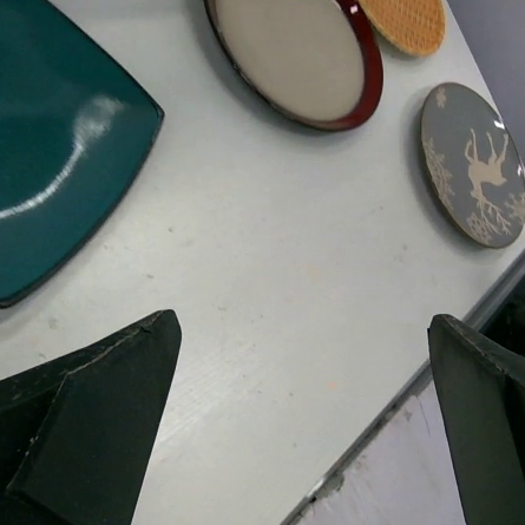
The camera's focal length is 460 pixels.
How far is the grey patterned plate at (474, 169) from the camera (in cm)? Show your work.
True span: about 21.2 cm
Opposite edges: (445, 84), (499, 246)
Apparent span = sqrt((499 - 445)^2 + (246 - 84)^2) = 171 px
Distance = focal length * true span / apparent span = 460 * 21.2 / 171 = 57.0 cm
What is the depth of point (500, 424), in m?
0.090
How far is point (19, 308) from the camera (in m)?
0.263
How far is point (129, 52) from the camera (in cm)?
33.6
